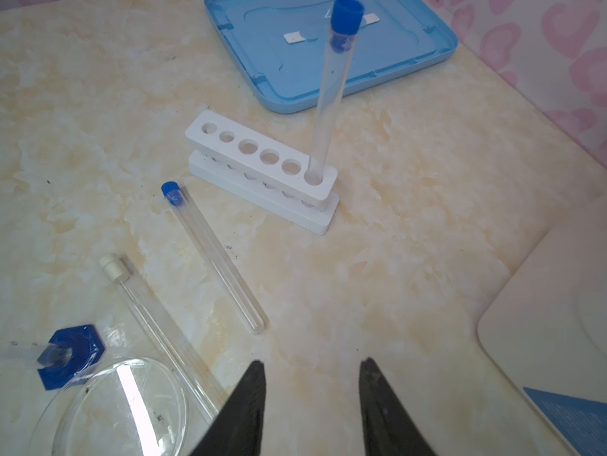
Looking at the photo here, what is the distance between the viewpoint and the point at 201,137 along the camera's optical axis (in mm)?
232

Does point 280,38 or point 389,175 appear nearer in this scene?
point 389,175

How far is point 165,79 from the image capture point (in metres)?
0.325

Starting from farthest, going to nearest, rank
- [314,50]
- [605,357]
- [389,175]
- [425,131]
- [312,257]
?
[314,50] → [425,131] → [389,175] → [312,257] → [605,357]

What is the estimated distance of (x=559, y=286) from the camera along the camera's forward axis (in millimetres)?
161

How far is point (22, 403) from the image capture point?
0.618 ft

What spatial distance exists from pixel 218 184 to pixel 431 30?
1.382 feet

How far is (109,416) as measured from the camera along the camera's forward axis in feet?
0.619

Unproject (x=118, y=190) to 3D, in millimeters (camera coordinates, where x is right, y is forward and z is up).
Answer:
(-185, 260, 35)

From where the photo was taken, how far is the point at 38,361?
0.561 feet

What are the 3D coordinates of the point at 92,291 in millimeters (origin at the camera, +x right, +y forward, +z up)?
(-179, 221, -50)

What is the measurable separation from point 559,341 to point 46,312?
14.57 inches

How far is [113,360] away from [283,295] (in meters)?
0.139

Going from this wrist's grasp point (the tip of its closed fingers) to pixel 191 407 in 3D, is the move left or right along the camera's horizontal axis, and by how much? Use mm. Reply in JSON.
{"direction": "left", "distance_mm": 86}

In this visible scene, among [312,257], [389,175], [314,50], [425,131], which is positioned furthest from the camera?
[314,50]

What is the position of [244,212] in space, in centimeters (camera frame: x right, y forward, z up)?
(-6.0, 26.1, 1.4)

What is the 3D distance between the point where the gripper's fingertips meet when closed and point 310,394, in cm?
13.1

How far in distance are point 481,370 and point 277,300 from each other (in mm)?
188

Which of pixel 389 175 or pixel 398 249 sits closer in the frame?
pixel 398 249

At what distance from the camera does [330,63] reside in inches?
5.80

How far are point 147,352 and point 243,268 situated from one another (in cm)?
9.5

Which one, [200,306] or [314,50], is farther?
[314,50]

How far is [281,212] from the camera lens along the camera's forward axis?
0.258 meters

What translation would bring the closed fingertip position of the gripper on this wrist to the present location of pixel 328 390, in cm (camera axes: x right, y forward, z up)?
(1.9, 11.1, -7.2)

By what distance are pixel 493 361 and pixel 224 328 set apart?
0.782ft

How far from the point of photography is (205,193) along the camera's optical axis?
0.873 feet

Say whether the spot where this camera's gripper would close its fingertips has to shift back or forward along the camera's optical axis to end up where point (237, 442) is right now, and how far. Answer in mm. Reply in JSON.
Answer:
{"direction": "back", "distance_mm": 32}
